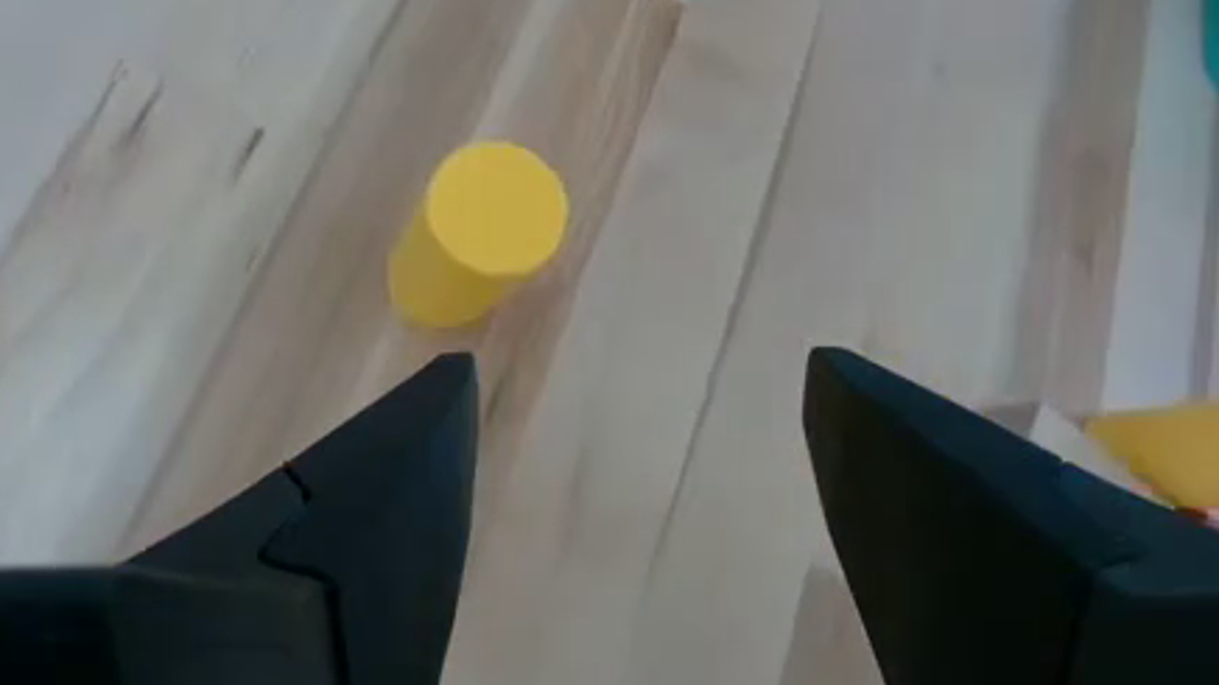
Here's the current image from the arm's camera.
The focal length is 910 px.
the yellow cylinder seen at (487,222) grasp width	1 in
